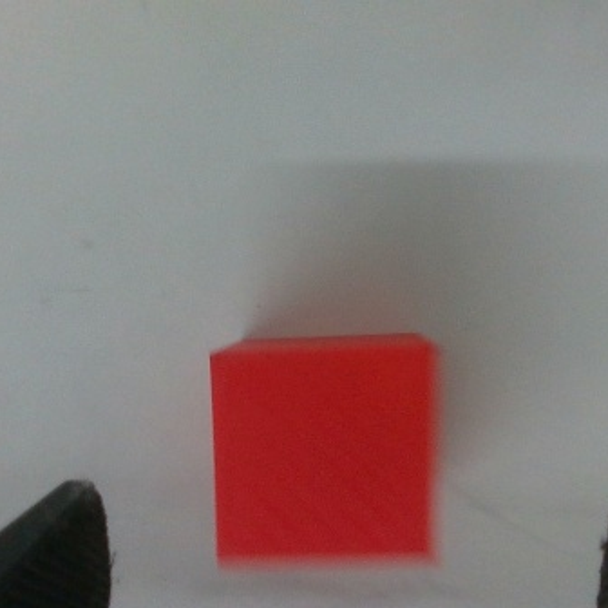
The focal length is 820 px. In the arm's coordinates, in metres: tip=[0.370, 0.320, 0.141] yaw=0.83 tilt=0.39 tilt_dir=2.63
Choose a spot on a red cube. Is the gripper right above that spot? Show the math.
Red cube: at (324, 399)
Going straight down, the gripper lands at: (369, 474)
Offset right in the image ≈ -0.009 m
Offset up in the image ≈ 0.016 m
Image right, in the arm's axes = (cos(yaw), sin(yaw)) = (cos(0.83), sin(0.83)) = (0.675, 0.738)
Image up, in the arm's axes = (-sin(yaw), cos(yaw)) = (-0.738, 0.675)
Move = offset right × image right + offset up × image up = -0.009 × (0.675, 0.738) + 0.016 × (-0.738, 0.675) = (-0.018, 0.004) m
Goal = tip + move = (0.370, 0.320) + (-0.018, 0.004) = (0.352, 0.324) m
Length of the move = √((-0.018)² + 0.004²) = 0.018 m
Lined up (within 0.02 m)? 0.018 < 0.02, so yes
